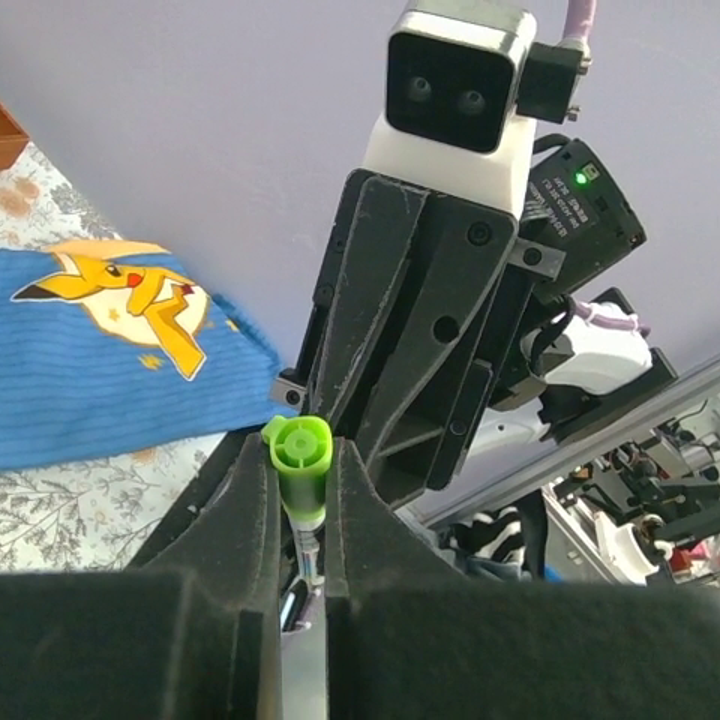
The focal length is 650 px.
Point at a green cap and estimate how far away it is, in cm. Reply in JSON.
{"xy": [299, 435], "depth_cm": 12.6}
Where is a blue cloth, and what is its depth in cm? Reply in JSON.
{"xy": [74, 393], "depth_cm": 59.3}
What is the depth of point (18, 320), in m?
0.58
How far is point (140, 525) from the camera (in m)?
0.58
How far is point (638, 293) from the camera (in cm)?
74.5
